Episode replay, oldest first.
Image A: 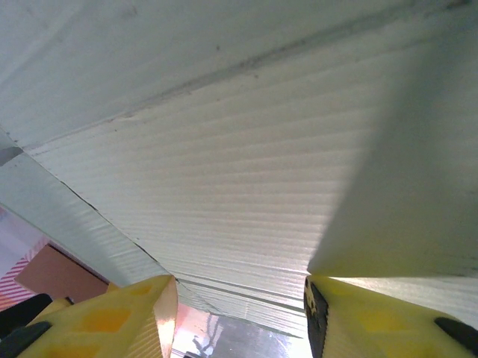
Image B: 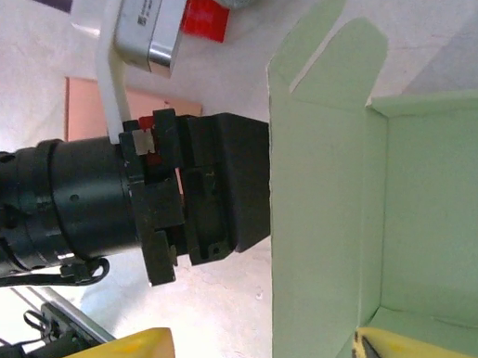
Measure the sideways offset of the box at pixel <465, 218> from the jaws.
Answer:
5.2 inches right
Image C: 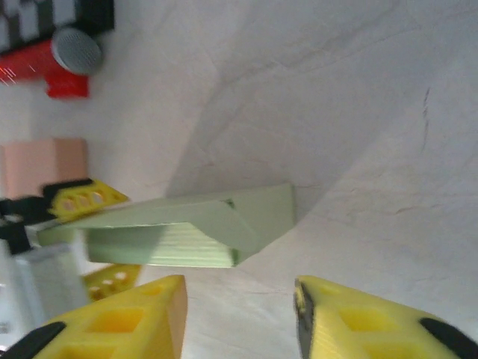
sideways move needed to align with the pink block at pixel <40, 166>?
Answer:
10.3 inches left
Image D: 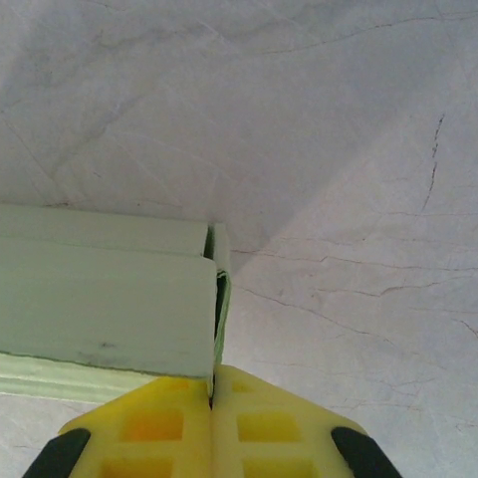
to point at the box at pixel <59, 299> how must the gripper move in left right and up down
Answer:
1.4 inches left; 0.8 inches up
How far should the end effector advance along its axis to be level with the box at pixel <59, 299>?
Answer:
0.3 inches
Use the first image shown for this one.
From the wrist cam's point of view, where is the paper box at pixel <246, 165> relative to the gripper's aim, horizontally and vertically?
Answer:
0.0 inches right; 1.8 inches up
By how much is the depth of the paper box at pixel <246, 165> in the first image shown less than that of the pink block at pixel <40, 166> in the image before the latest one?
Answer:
12.5 inches
